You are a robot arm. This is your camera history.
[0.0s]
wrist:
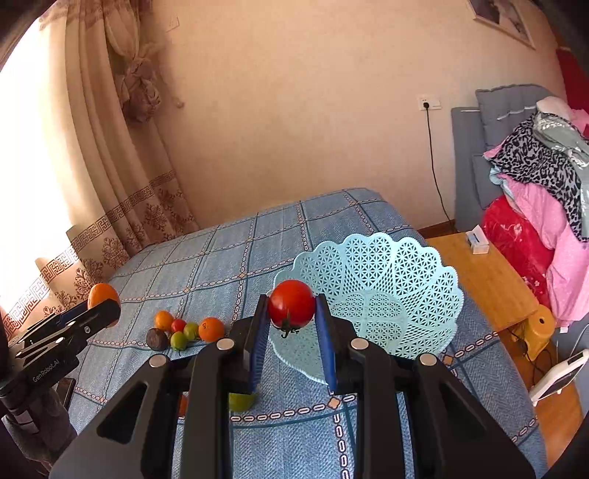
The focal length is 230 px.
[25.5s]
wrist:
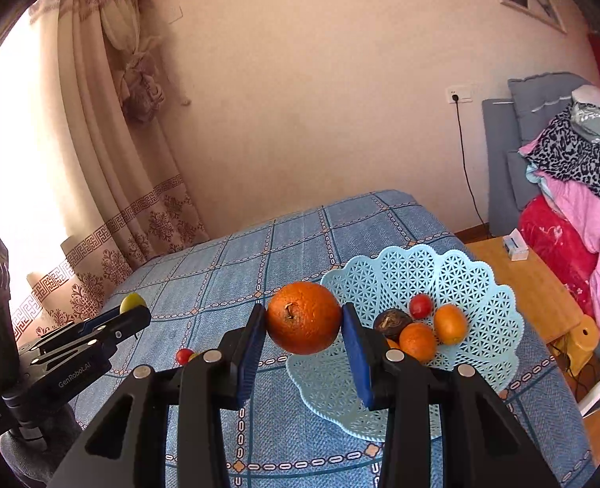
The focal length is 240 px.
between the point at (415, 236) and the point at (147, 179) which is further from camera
point at (147, 179)

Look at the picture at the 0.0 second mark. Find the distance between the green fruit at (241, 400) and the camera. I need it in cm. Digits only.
19.2

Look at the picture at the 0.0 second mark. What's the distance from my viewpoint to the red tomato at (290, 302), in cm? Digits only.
11.2

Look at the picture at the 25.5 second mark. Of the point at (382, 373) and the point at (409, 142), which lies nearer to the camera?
point at (382, 373)

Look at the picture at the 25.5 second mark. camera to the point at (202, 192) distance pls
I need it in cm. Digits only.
122.5

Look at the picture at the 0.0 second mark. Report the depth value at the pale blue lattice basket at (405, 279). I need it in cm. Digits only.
27.0

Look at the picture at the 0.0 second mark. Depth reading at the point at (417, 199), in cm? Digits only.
129.7

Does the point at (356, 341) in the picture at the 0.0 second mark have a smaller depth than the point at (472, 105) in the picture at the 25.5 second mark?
yes

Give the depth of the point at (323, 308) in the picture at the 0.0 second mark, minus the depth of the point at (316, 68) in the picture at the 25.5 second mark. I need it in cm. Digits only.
-82.3

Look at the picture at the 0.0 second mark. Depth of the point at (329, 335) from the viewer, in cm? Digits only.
8.6

